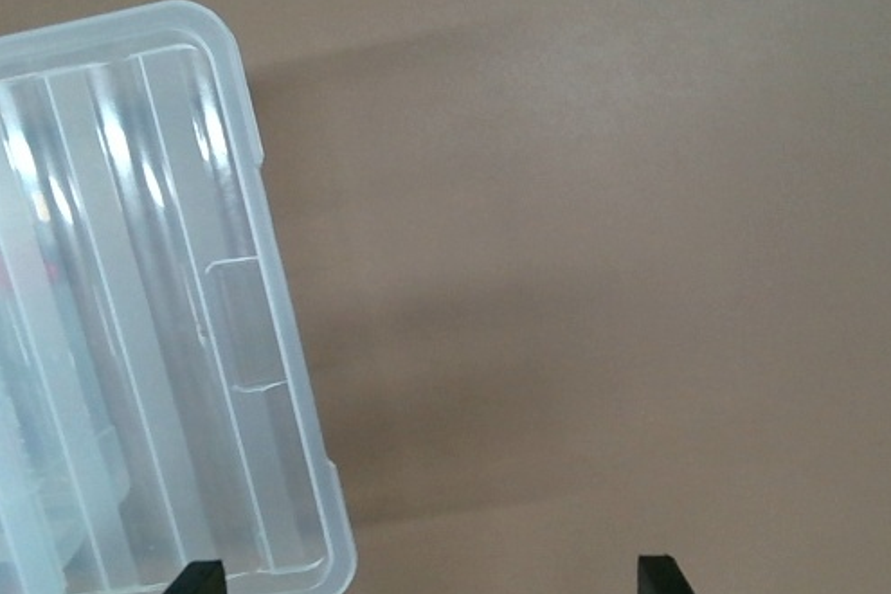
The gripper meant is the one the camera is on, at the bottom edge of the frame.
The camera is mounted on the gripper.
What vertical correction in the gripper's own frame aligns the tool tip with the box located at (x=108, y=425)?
Move the gripper 5.2 cm down.
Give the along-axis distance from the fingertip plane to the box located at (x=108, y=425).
It's 31.1 cm.
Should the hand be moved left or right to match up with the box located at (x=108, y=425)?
That's left.
